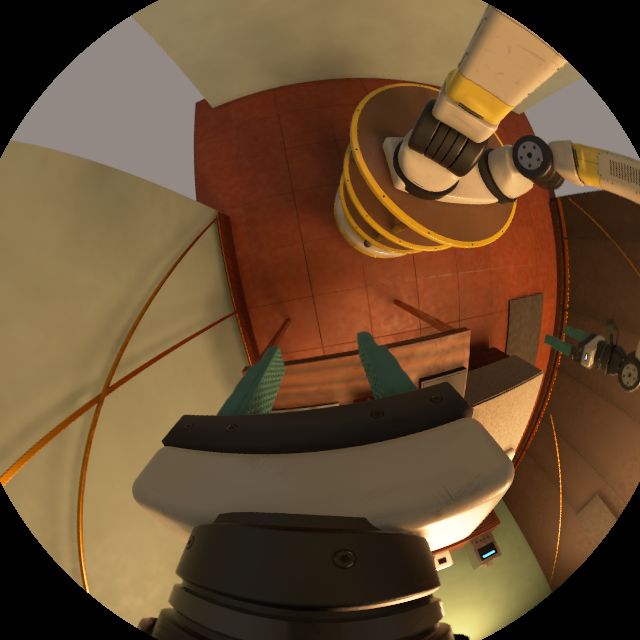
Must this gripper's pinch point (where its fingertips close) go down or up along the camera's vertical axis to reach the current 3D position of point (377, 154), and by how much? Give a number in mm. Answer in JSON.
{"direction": "up", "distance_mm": 445}

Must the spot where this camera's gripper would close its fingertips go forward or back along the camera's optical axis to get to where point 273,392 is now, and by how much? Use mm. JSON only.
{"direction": "back", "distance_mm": 40}

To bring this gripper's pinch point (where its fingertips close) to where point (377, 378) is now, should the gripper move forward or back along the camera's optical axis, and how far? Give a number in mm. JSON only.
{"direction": "back", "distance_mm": 79}

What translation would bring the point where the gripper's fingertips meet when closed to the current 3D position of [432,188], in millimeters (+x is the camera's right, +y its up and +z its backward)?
(246, 316, -184)

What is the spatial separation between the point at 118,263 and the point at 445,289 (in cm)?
180.5

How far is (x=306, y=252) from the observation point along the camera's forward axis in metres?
1.345

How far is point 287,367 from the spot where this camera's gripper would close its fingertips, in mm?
508

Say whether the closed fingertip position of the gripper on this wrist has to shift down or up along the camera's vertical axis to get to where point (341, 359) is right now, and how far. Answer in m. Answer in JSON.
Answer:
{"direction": "down", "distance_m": 0.094}

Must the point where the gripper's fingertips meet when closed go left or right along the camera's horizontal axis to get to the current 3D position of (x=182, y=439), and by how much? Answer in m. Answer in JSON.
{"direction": "left", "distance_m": 0.050}

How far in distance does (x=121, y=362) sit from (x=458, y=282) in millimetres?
1904

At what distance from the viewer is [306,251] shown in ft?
4.407

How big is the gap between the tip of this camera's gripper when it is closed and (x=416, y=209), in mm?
471

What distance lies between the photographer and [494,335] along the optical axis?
1.453m

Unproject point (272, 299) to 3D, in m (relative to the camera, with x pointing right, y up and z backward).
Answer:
(-0.319, 0.138, -1.423)

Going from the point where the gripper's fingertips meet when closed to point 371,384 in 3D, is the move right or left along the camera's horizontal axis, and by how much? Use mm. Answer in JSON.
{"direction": "right", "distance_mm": 32}

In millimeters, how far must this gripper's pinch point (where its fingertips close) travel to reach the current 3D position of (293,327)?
1297

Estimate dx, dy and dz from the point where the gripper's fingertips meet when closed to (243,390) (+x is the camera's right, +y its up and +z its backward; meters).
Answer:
(-0.043, -0.012, 0.070)

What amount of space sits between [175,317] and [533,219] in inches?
111.45

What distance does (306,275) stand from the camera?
138.1 centimetres

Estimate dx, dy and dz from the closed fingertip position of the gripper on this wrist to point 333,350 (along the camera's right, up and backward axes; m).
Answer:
(0.095, -0.186, -1.318)
